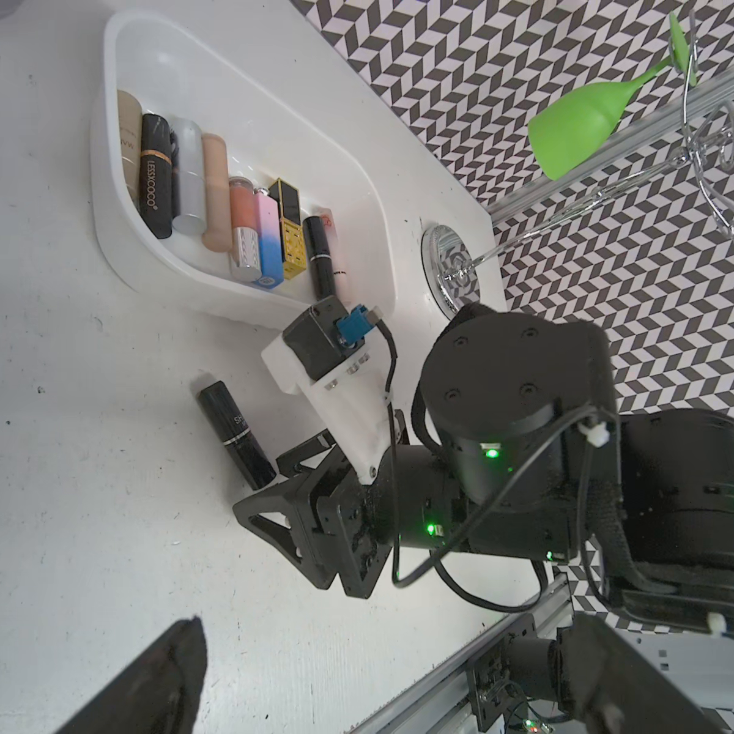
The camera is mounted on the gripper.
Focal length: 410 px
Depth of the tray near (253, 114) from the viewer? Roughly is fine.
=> 332 mm
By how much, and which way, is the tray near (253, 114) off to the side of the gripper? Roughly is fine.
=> left 92 mm
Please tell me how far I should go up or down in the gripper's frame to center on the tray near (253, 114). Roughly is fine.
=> up 128 mm
